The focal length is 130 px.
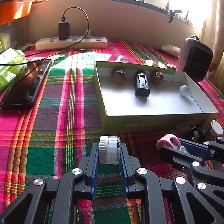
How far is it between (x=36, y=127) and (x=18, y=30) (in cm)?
47.0

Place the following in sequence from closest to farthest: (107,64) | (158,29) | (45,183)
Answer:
1. (45,183)
2. (107,64)
3. (158,29)

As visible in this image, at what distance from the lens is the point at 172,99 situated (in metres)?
0.245

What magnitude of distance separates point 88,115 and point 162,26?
2.019 feet

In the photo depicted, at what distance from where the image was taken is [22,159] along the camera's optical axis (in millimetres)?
118

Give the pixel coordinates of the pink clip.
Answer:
[167,141]

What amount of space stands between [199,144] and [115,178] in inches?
4.07

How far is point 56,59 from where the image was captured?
0.297m

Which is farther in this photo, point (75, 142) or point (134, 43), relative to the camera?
point (134, 43)

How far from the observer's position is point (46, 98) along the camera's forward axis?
19.5 centimetres

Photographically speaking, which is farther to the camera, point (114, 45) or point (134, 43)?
point (134, 43)

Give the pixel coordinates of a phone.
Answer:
[26, 86]

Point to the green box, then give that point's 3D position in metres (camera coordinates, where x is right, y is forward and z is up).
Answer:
(149, 122), at (0.049, 0.158, -0.013)

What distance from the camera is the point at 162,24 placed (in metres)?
0.488

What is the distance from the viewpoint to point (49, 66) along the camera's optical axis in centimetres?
25.3

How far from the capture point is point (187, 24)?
0.485 meters

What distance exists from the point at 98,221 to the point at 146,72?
11.15 inches

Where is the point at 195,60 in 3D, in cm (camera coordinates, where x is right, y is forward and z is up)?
(24.7, 28.9, 15.4)

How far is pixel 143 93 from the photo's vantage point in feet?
0.736

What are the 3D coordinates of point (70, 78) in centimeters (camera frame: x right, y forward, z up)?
(-8.4, 23.7, 6.7)

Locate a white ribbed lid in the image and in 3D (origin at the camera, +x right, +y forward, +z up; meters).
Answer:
[109, 150], at (-0.002, 0.104, -0.032)
